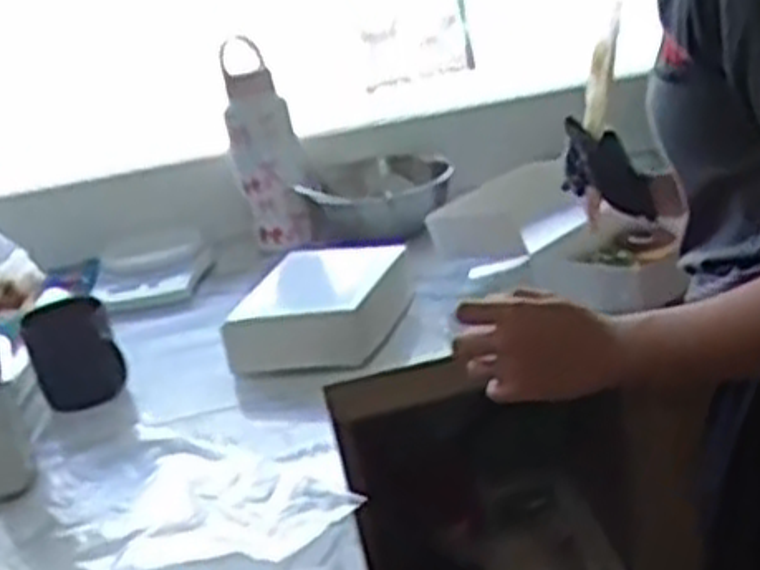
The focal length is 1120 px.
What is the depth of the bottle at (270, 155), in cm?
144.9
